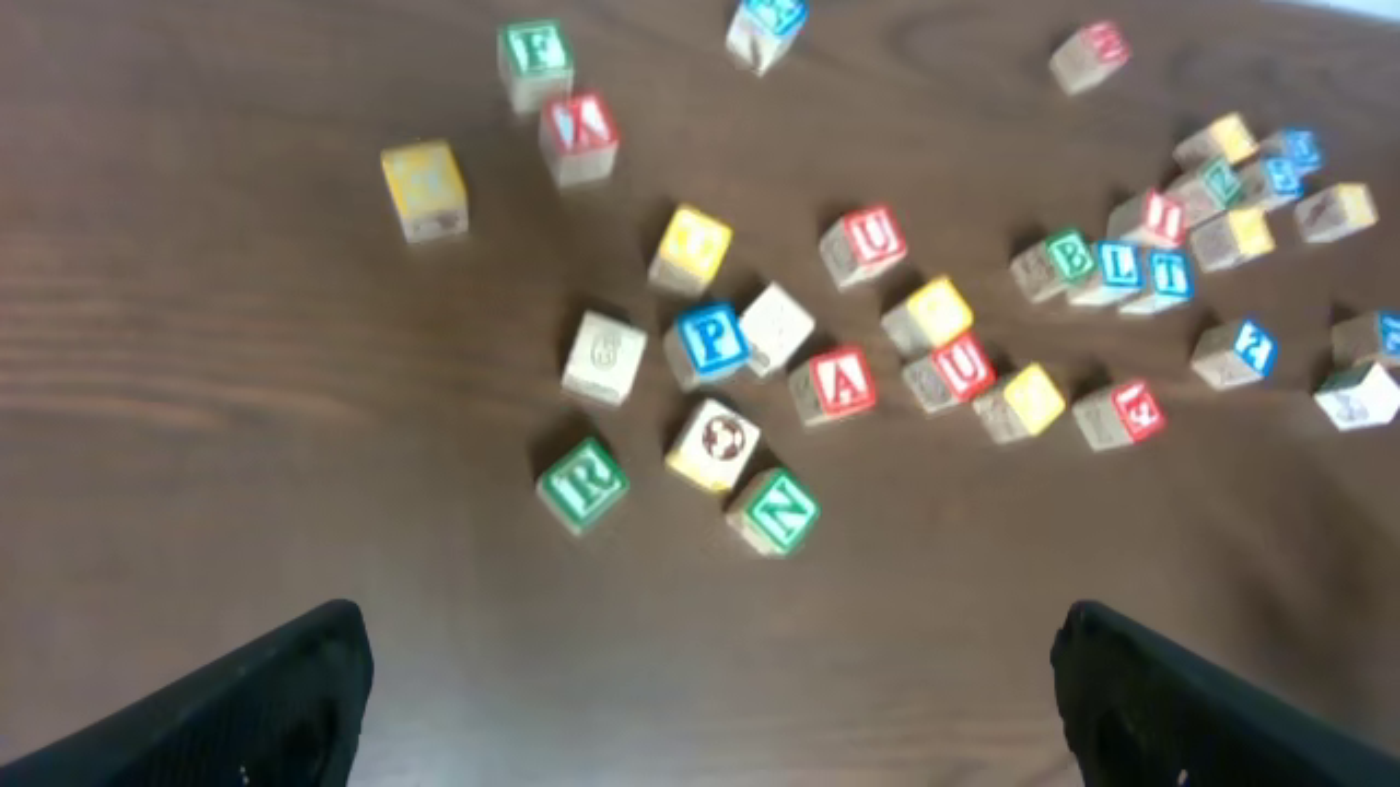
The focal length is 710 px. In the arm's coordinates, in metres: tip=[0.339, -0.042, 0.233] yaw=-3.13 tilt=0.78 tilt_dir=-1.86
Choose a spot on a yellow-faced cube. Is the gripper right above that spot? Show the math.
Yellow-faced cube: pixel (696, 237)
Spot straight below the gripper: (545, 612)
Gap right in the picture ≈ 0.055 m
Gap up in the picture ≈ 0.175 m
Picture right, in the arm's axes = (cos(yaw), sin(yaw)) = (cos(-3.13), sin(-3.13)) = (-1.000, -0.012)
Picture up, in the arm's axes = (-sin(yaw), cos(yaw)) = (0.012, -1.000)
Move = gap right · picture right + gap up · picture up = 0.055 · (-1.000, -0.012) + 0.175 · (0.012, -1.000) = (-0.053, -0.176) m
Target = tip + move = (0.339, -0.042) + (-0.053, -0.176) = (0.286, -0.218) m
Length of the move = √((-0.053)² + (-0.176)²) = 0.184 m
Lined up (within 0.02 m)? 0.184 ≥ 0.02, so no
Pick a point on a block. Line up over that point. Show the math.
Block: pixel (421, 165)
Spot straight below the gripper: (545, 612)
Gap right in the picture ≈ -0.072 m
Gap up in the picture ≈ 0.191 m
Picture right, in the arm's axes = (cos(yaw), sin(yaw)) = (cos(-3.13), sin(-3.13)) = (-1.000, -0.012)
Picture up, in the arm's axes = (-sin(yaw), cos(yaw)) = (0.012, -1.000)
Move = gap right · picture right + gap up · picture up = -0.072 · (-1.000, -0.012) + 0.191 · (0.012, -1.000) = (0.074, -0.190) m
Target = tip + move = (0.339, -0.042) + (0.074, -0.190) = (0.413, -0.232) m
Length of the move = √(0.074² + (-0.190)²) = 0.204 m
Lined up to begin with (within 0.02 m)? 0.204 ≥ 0.02, so no
